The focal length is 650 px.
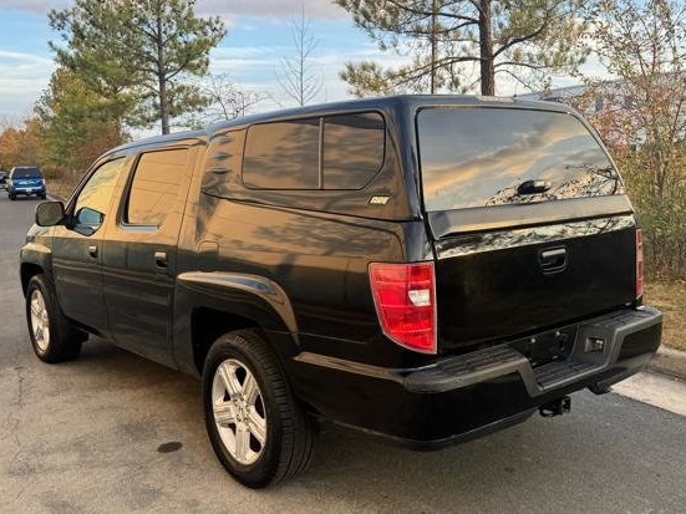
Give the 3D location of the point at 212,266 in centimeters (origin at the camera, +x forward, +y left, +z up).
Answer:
(336, 67, -5)

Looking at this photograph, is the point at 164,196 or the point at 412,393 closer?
the point at 412,393

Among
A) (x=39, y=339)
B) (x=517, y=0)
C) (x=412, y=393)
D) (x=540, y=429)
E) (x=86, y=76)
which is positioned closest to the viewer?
(x=412, y=393)

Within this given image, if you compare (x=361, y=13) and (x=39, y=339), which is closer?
(x=39, y=339)

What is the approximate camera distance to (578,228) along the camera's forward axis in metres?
3.17

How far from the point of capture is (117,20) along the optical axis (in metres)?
24.0

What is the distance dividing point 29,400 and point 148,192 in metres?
1.80

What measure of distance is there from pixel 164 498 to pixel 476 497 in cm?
154

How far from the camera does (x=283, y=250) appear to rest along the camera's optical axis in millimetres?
2970

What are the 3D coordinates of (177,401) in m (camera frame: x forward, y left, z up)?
(4.56, 1.16, -1.01)

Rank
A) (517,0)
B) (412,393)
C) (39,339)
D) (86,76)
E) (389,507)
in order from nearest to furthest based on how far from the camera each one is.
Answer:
(412,393) → (389,507) → (39,339) → (517,0) → (86,76)

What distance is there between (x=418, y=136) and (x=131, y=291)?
227cm

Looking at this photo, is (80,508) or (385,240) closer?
(385,240)

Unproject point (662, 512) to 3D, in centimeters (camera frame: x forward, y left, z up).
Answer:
(301, -148, -118)

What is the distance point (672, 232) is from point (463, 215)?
5750mm

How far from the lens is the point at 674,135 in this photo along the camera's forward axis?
7.60 metres

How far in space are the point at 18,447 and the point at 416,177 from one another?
2908mm

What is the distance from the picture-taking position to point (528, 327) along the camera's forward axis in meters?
2.97

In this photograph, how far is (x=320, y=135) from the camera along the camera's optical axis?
9.90 feet

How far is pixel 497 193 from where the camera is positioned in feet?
9.66

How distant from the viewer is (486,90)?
43.5 feet

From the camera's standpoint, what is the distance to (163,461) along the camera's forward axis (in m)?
3.65

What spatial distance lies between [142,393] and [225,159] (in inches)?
83.0
